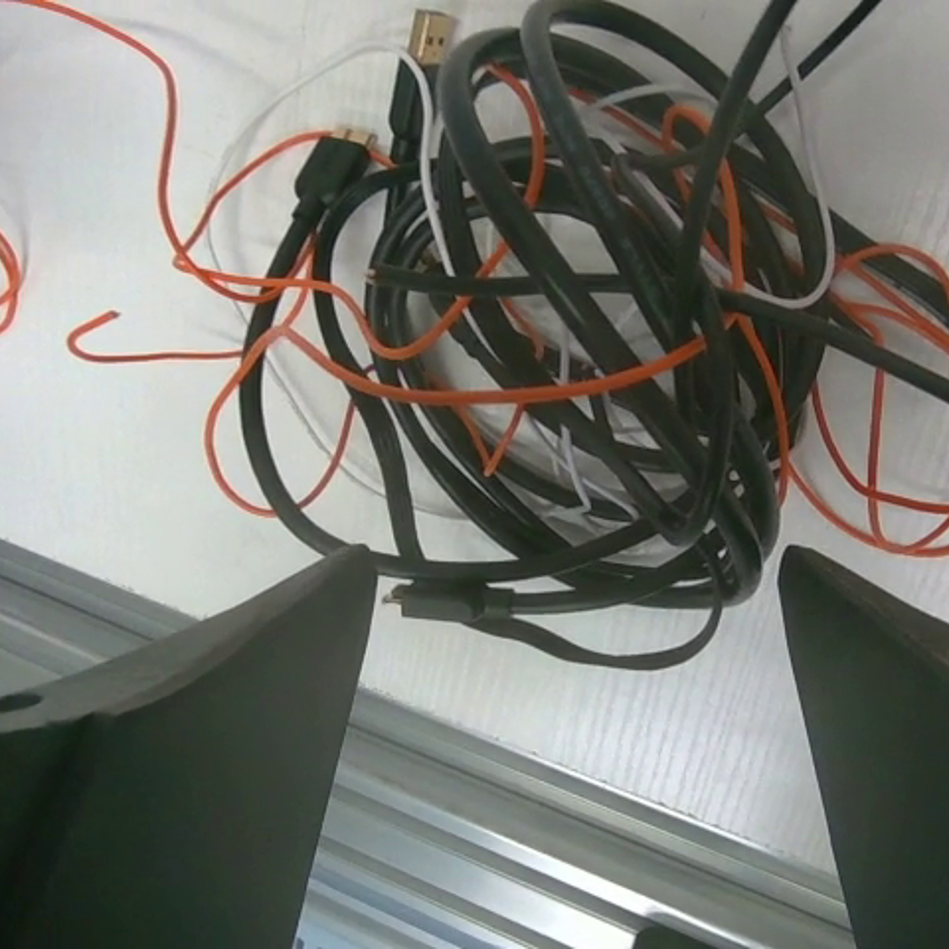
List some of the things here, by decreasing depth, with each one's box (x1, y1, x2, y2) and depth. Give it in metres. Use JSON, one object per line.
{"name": "black USB cable", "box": [295, 129, 376, 219], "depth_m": 0.217}
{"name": "black USB cable", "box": [388, 10, 457, 216], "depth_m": 0.203}
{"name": "orange wire", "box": [433, 65, 546, 476], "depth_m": 0.197}
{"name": "orange wire", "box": [662, 105, 791, 504], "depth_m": 0.182}

